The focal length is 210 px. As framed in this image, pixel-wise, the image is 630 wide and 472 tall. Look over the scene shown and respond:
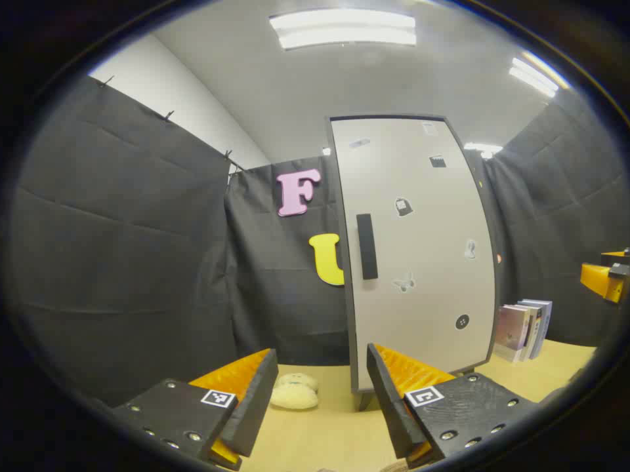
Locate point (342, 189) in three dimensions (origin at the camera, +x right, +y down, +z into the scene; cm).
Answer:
(6.7, -12.9, 50.1)

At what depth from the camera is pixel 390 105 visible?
1.974 m

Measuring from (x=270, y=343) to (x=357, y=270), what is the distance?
0.887m

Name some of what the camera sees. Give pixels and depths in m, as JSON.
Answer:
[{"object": "dark vertical handle", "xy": [366, 246], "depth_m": 0.449}, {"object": "cabinet", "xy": [415, 250], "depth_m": 0.434}]

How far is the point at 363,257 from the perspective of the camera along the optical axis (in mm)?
443

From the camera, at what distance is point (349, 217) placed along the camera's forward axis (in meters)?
0.482

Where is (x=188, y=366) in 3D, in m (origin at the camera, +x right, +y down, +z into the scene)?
(-0.586, 0.678, 0.654)

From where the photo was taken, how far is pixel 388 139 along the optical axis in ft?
1.674

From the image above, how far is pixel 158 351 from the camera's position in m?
0.550

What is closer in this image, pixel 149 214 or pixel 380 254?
pixel 380 254

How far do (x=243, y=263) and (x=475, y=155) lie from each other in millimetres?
1950

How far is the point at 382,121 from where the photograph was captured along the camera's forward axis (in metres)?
0.530

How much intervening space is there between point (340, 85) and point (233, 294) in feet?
8.058

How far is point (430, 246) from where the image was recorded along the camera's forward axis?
42.7 centimetres

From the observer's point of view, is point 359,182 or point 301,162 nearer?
point 359,182

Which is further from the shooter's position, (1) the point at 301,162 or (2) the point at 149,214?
(1) the point at 301,162

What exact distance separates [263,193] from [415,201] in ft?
3.702

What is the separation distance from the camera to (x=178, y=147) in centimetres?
90.3
